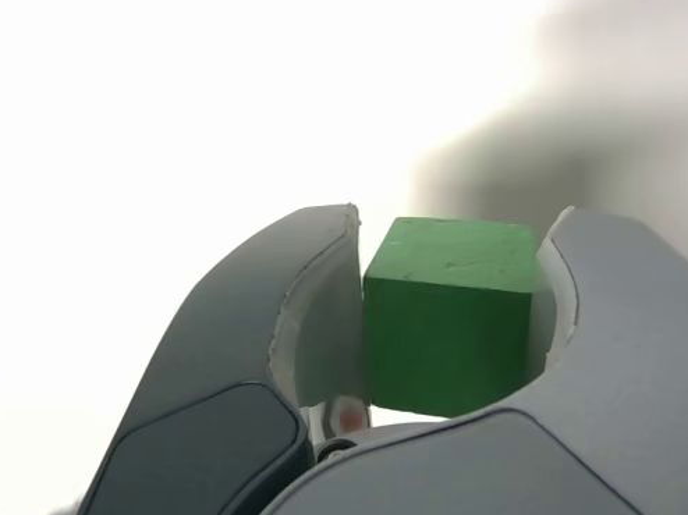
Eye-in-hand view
Tell me if the spot at pixel (602, 131) is nearer to the camera than 29 cm.
(A) No
(B) Yes
Answer: B
Is it the case that the spot at pixel (75, 315) lies farther from the camera than the spot at pixel (22, 36)?
(A) No
(B) Yes
Answer: B
Report the depth value at the spot at pixel (587, 34).
(A) 7.0 cm
(B) 11.2 cm
(C) 17.9 cm
Answer: C
Please tell me the depth of the spot at pixel (460, 7) as seen from the camera.
(A) 8.7 cm
(B) 18.6 cm
(C) 84.9 cm
(D) 39.7 cm
Answer: B
